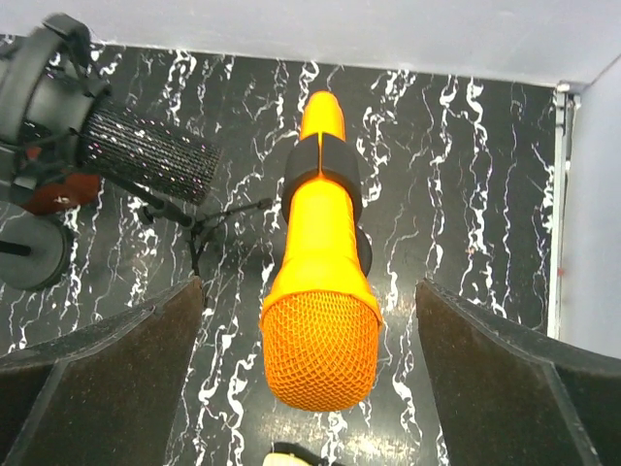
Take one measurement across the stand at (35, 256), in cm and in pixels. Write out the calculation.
Actual span ≈ 11.3 cm
Edge pixels: (35, 216), (35, 290)
Span in pixels = 290 − 216 = 74 px
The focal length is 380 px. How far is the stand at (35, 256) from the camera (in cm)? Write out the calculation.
Distance = focal length × actual span ÷ span in pixels = 380 × 11.3 ÷ 74 = 58.0 cm
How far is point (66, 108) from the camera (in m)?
0.178
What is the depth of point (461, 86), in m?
0.583
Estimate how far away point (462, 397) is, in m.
0.102
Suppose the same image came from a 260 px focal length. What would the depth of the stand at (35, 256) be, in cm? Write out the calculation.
Distance = focal length × actual span ÷ span in pixels = 260 × 11.3 ÷ 74 = 39.7 cm
